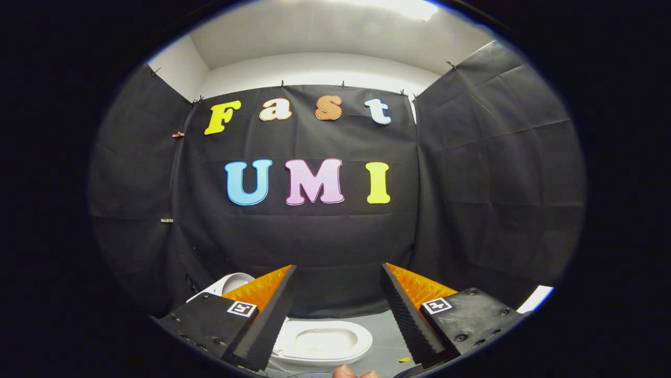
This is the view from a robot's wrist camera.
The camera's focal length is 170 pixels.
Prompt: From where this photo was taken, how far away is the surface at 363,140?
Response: About 1.103 meters from the camera.

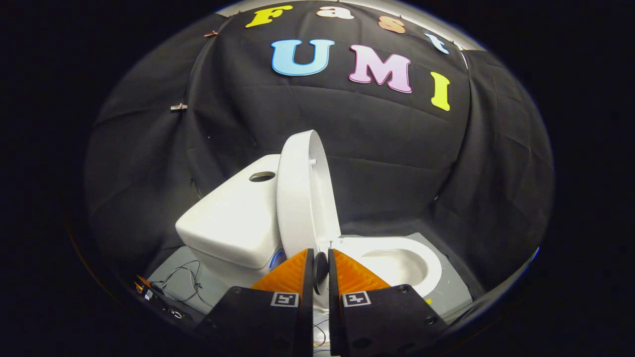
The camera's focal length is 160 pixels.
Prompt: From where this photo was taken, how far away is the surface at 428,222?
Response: About 1.129 meters from the camera.

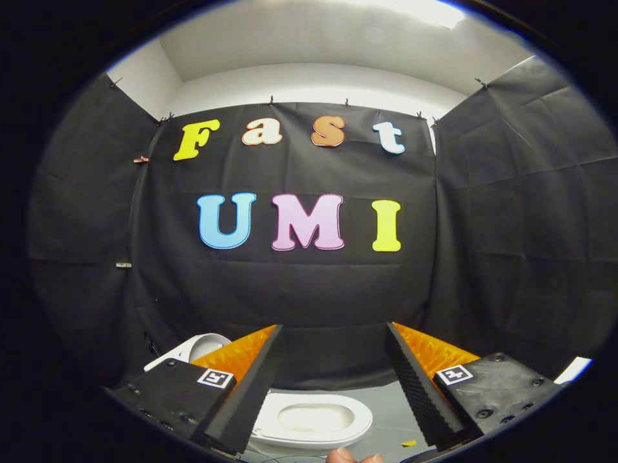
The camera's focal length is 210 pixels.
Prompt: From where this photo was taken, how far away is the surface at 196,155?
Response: About 1.050 meters from the camera.

